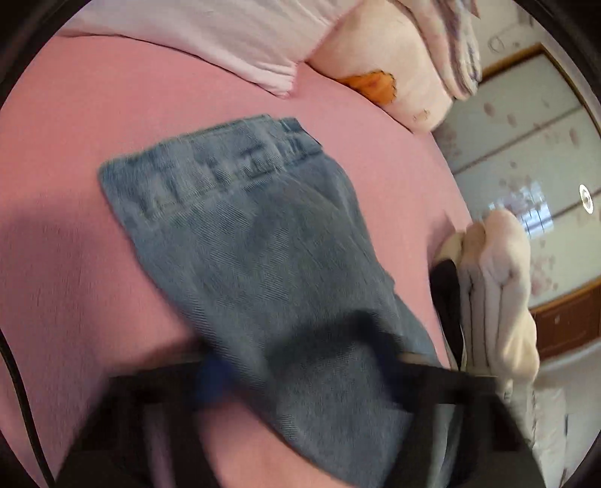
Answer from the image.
From where the picture was taken, the spot at pixel 301,418 is about 0.090 m away.
The 3D distance between the spot at pixel 355,381 and the spot at pixel 287,351 comes to 0.044 m.
Checking the spot at pixel 165,142 against the spot at pixel 216,407, the farther from the camera turns out to be the spot at pixel 165,142.
A straight line from the spot at pixel 365,210 to the spot at pixel 227,404 would be 0.189 m long.
